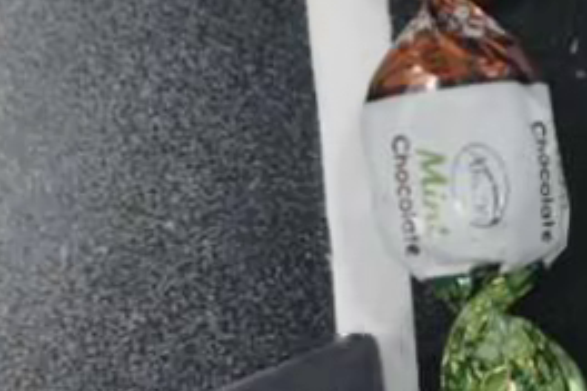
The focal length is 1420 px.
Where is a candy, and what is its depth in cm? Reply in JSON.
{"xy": [459, 125], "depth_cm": 13.9}
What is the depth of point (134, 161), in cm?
15.7
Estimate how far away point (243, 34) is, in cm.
15.5
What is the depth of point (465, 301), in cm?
14.7
